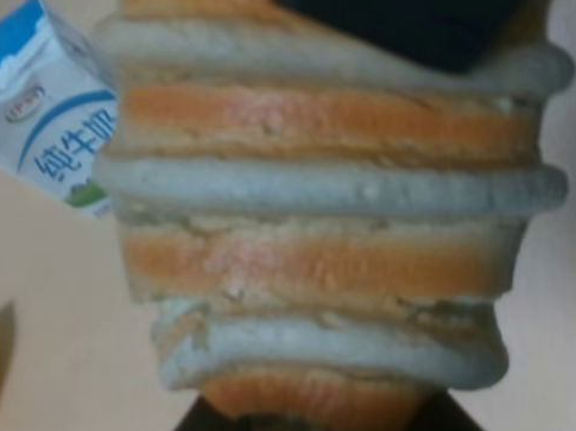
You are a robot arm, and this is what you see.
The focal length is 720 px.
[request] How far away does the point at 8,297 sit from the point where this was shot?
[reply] 466 millimeters
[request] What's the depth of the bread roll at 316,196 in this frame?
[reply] 82 millimeters
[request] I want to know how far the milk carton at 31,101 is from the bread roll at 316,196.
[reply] 281 millimeters
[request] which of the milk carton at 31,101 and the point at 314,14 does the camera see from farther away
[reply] The milk carton at 31,101
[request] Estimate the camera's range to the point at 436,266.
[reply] 86 millimeters
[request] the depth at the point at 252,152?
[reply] 85 millimeters
